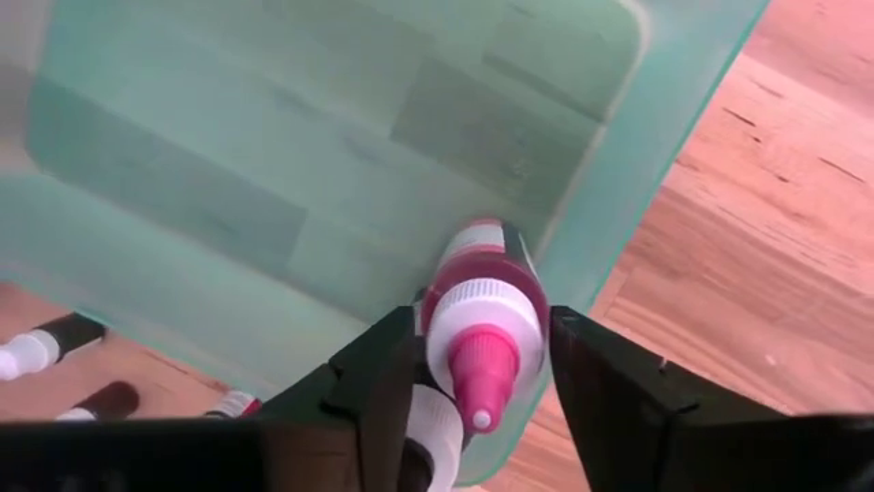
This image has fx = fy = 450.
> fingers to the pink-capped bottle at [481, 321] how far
Around 0.6 cm to the pink-capped bottle at [481, 321].
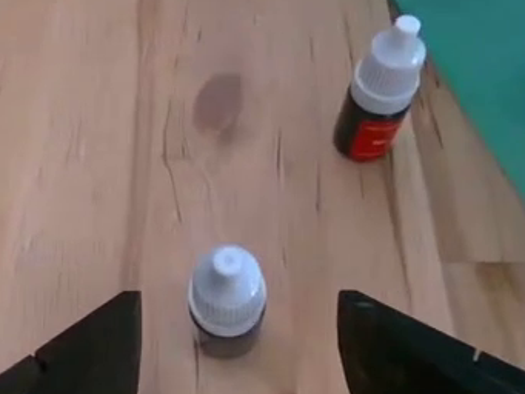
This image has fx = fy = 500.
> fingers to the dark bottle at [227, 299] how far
Around 0.8 cm to the dark bottle at [227, 299].
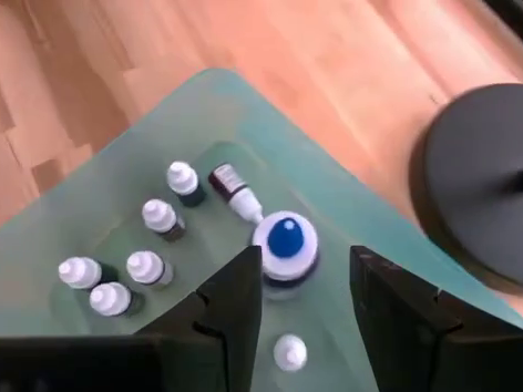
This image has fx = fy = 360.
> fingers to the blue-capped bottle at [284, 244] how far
Around 3.6 cm to the blue-capped bottle at [284, 244].
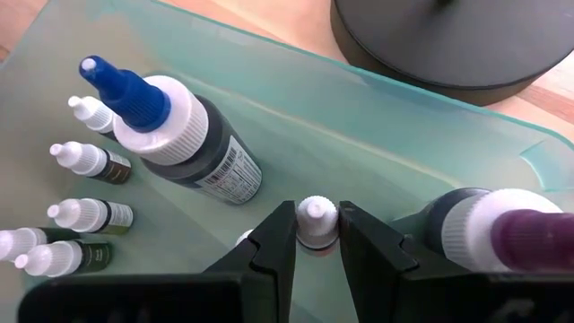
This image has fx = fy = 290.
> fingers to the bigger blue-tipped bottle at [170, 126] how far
Around 6.0 cm to the bigger blue-tipped bottle at [170, 126].
